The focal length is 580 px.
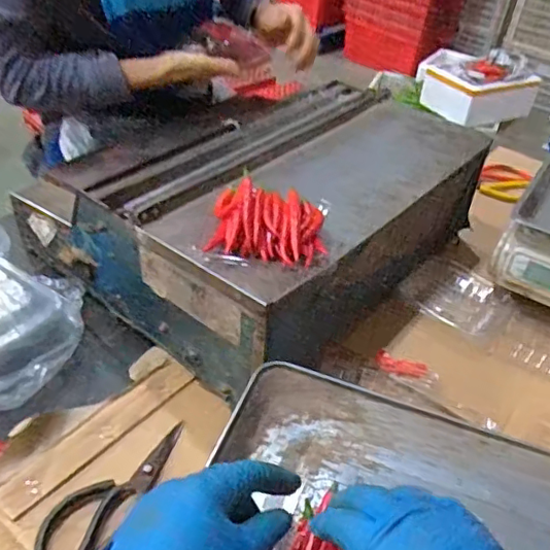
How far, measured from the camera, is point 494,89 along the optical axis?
2.295m

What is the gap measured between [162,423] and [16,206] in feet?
1.183

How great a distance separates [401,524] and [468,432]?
195mm

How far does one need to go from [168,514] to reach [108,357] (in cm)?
37.8

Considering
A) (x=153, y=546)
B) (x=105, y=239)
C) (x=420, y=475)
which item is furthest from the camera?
(x=105, y=239)

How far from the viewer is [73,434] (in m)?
0.565

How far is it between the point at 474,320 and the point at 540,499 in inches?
11.92

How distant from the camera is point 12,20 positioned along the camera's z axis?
783 mm

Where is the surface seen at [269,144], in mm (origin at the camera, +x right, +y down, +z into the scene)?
(-7, -163, 724)

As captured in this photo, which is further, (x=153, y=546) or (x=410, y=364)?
(x=410, y=364)

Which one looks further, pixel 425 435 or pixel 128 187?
pixel 128 187

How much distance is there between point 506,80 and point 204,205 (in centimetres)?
209.0

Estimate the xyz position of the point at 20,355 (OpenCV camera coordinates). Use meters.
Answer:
(-0.261, 0.083, 0.593)

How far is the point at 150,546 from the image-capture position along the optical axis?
30.2cm

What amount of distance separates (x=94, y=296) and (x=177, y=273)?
0.669ft

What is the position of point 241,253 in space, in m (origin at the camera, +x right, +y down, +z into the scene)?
(-0.031, -0.020, 0.544)

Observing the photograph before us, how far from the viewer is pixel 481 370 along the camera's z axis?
67.0 cm

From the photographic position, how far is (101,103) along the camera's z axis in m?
0.835

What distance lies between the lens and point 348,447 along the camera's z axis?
1.535ft

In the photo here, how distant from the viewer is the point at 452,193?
0.748 m

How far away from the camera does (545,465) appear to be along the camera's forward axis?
463 mm

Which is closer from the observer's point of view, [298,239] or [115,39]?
[298,239]

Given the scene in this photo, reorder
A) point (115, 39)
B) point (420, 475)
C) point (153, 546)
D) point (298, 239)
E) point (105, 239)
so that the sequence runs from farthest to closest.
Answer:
point (115, 39)
point (105, 239)
point (298, 239)
point (420, 475)
point (153, 546)
